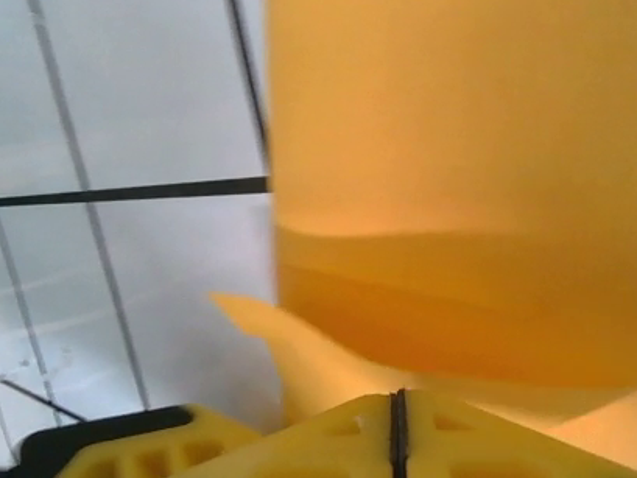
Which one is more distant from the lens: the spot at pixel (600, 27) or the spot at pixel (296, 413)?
The more distant is the spot at pixel (296, 413).
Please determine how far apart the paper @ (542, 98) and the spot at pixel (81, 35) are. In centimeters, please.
About 14.8cm, straight-line.
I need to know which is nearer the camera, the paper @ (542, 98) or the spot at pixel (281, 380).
Should be the paper @ (542, 98).
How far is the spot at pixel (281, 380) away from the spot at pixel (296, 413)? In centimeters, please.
roughly 0.9cm
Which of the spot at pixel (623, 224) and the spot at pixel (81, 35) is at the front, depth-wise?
It's the spot at pixel (623, 224).
